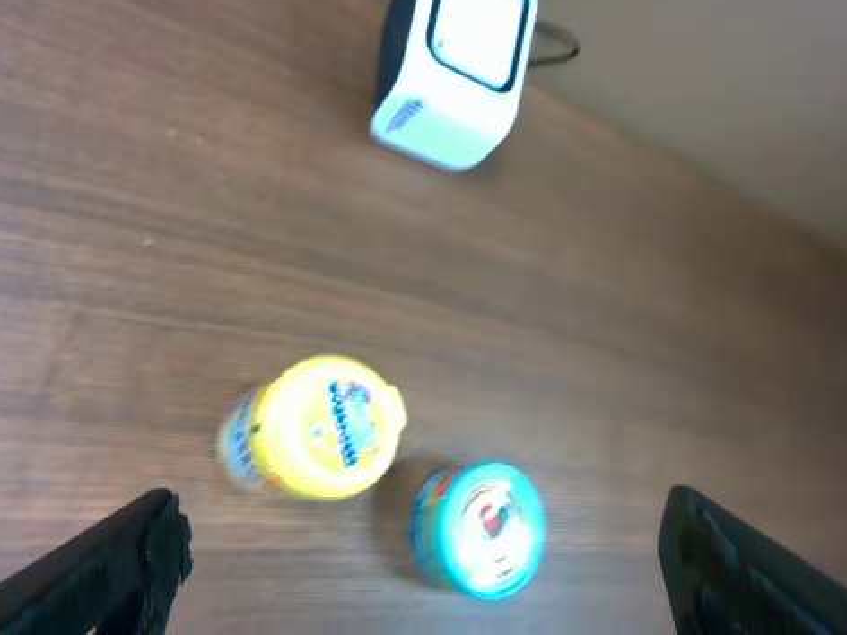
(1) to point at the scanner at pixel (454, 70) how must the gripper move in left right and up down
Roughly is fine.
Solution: Right by 2cm, up by 5cm
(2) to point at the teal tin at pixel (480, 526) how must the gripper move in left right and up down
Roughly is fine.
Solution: Right by 3cm, down by 17cm
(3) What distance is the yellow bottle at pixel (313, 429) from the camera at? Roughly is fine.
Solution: 22cm
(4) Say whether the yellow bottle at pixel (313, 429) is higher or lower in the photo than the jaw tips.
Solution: Higher
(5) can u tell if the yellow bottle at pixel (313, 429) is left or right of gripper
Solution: Left
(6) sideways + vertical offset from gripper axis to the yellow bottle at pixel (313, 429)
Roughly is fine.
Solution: Left by 4cm, down by 7cm
